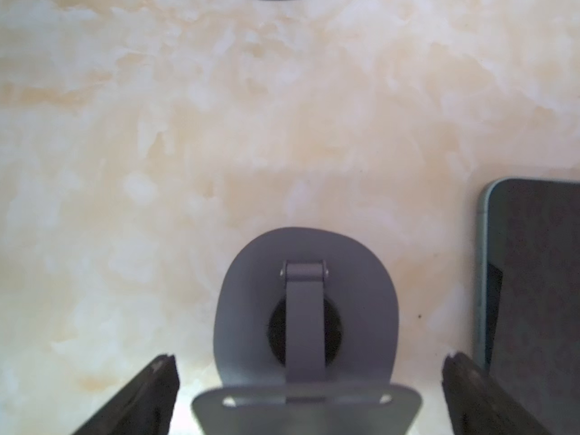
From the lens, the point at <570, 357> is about one hundred twenty-one millimetres away.
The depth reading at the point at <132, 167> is one hundred fifty-two millimetres.
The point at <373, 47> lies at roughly one hundred forty-five millimetres from the camera.
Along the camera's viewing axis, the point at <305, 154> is one hundred forty-five millimetres out.
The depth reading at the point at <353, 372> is one hundred thirty-three millimetres.
